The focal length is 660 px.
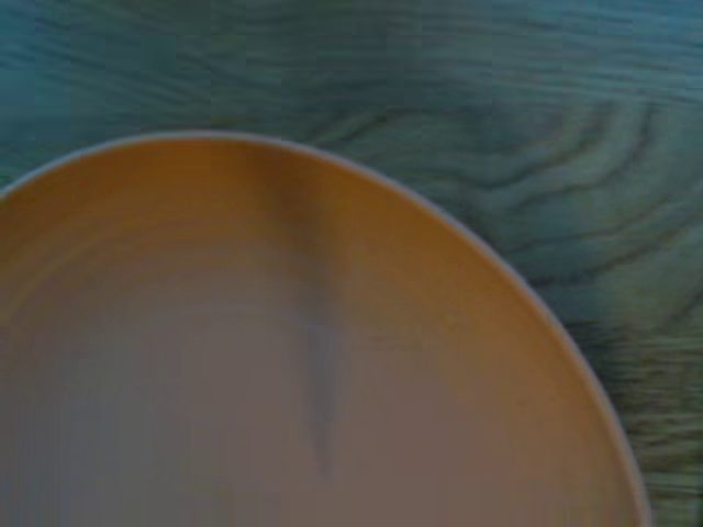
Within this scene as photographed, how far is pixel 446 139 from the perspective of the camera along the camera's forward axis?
17.4 cm

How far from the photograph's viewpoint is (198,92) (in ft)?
0.623

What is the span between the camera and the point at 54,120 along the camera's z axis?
0.654 ft

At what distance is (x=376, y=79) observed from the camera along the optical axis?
0.177m

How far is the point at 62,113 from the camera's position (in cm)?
19.9
